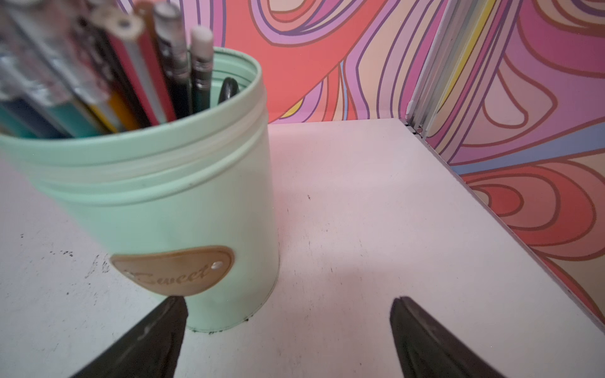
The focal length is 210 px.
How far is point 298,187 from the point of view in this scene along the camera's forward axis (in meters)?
0.273

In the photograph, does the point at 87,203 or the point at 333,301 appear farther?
the point at 333,301

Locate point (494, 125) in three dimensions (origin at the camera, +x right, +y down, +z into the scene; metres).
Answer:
(0.283, -0.082, 0.295)

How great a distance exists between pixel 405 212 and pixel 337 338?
15.1cm

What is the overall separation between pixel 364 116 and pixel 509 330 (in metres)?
0.371

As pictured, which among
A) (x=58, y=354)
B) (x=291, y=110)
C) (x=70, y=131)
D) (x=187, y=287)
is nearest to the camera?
(x=70, y=131)

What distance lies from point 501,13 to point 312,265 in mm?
396

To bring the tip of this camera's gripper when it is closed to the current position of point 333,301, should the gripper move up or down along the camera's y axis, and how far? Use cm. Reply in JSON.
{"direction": "down", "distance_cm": 3.8}

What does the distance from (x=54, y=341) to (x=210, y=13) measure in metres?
0.394

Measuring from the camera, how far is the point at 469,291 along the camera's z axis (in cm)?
18.3

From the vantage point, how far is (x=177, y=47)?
63 mm

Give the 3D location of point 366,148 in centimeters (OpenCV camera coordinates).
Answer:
(11.8, -5.9, 33.7)

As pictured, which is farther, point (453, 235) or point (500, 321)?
point (453, 235)

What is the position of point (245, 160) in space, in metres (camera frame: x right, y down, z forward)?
(-0.020, -0.012, 0.092)

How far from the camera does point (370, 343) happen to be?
157mm

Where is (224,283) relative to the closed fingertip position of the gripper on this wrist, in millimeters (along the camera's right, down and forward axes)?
(-41, 2, 31)

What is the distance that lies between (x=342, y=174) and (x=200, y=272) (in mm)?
226

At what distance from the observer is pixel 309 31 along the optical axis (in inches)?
13.53

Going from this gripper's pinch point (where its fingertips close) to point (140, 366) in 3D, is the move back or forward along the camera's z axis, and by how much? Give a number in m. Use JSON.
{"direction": "back", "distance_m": 0.027}

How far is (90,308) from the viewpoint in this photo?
0.571 ft

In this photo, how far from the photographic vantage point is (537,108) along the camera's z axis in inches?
9.53

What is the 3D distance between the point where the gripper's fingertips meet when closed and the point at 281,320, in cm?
8.7

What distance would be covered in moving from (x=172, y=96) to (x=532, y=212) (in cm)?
38.2

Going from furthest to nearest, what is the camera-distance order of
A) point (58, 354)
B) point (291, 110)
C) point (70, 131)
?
point (291, 110) > point (58, 354) > point (70, 131)

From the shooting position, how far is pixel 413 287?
0.608ft

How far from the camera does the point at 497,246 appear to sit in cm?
21.5

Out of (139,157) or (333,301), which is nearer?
(139,157)
